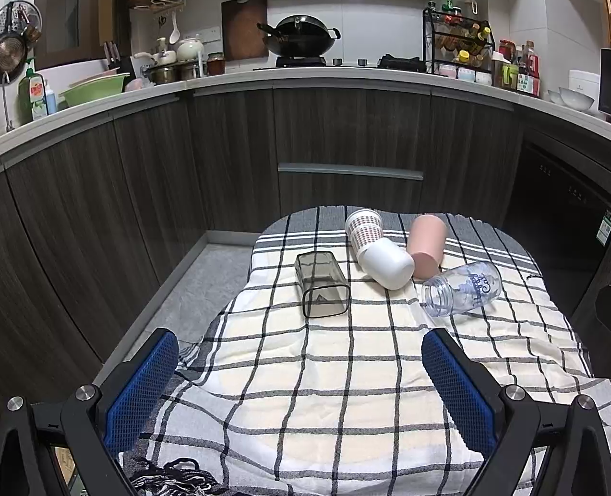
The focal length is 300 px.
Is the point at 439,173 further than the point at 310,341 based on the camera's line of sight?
Yes

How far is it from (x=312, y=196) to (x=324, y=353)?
37.17 inches

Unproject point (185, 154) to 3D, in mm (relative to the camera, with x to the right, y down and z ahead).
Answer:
(-514, -401, 1147)

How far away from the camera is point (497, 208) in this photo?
1.085 meters

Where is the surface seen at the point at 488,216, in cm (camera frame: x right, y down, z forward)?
(80.6, -13.9, 111.5)

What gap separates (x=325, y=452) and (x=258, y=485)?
0.088 m

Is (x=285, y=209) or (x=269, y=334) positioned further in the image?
(x=285, y=209)

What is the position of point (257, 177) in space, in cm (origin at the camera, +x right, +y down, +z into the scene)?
(-20.5, -30.3, 122.8)

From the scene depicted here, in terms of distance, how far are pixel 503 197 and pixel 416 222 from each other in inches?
33.51

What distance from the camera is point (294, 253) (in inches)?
21.73

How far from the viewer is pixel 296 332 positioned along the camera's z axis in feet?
1.288

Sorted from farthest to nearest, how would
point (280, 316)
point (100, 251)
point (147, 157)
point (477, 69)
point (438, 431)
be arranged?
point (477, 69), point (147, 157), point (100, 251), point (280, 316), point (438, 431)

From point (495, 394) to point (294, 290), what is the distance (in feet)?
1.335

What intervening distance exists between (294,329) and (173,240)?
3.047 ft

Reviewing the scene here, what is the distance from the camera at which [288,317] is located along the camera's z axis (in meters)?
0.416

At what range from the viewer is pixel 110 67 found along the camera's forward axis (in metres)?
1.055

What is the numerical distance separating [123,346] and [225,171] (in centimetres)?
83.8

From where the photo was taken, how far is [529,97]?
0.725m

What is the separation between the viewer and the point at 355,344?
373 millimetres

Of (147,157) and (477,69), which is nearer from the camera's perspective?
(147,157)

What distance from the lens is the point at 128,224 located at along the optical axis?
85.4 cm

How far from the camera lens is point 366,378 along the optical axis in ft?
1.065

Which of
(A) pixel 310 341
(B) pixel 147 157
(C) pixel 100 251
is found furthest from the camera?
(B) pixel 147 157
